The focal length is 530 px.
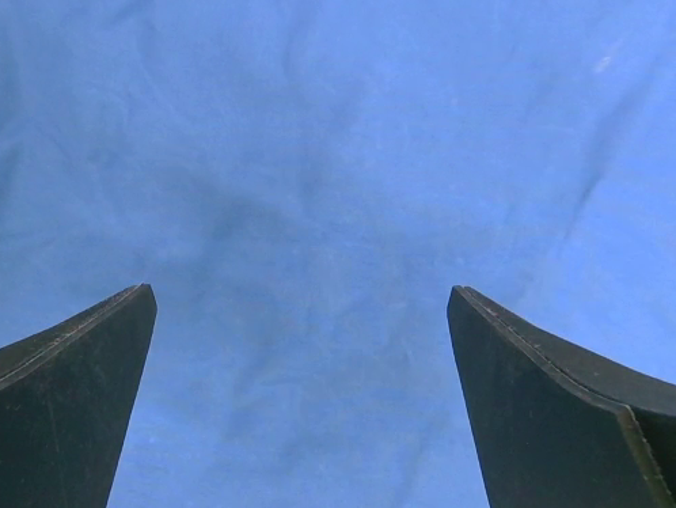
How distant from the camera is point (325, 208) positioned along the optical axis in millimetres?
244

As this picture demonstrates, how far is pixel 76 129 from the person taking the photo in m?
0.224

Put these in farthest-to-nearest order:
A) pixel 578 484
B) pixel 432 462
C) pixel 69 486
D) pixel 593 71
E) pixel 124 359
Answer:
pixel 432 462, pixel 593 71, pixel 124 359, pixel 69 486, pixel 578 484

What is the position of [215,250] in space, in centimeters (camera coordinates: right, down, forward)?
(-5.6, -0.2, 24.1)

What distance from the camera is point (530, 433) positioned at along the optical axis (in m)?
0.096

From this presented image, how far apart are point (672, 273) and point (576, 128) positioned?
92 millimetres

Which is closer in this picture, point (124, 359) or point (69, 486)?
point (69, 486)

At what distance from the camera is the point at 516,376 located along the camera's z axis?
0.101m

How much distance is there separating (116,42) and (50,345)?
0.551 ft

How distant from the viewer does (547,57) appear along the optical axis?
0.802 ft

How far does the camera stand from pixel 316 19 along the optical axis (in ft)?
0.749

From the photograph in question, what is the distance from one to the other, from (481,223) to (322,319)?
88mm

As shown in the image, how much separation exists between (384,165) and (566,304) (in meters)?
0.116

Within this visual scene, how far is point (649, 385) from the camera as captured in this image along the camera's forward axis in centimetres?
8.2

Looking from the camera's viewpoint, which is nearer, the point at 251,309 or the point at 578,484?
the point at 578,484

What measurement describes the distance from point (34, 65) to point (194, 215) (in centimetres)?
9.2

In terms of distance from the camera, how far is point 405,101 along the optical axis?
0.240 meters

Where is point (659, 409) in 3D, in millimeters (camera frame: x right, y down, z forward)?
(39, 19, 65)

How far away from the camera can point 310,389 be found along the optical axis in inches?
10.21

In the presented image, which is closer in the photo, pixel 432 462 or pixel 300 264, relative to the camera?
pixel 300 264

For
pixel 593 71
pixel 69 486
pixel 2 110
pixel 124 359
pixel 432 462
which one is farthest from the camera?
pixel 432 462

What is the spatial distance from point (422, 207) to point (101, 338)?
0.168 meters

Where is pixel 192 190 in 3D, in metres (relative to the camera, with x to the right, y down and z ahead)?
(-0.065, -0.028, 0.235)
